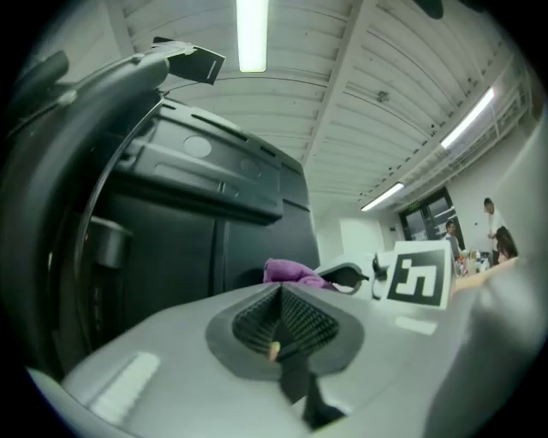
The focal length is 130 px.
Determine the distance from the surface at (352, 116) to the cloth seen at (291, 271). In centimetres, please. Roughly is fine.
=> My estimate is 190 centimetres.
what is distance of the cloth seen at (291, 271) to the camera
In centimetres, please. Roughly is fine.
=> 19 centimetres from the camera.
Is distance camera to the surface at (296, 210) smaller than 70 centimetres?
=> Yes.
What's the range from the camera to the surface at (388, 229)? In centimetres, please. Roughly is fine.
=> Close to 311 centimetres.
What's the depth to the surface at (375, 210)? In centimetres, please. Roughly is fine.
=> 328 centimetres, roughly.
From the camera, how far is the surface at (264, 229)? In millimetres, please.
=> Close to 237 millimetres.
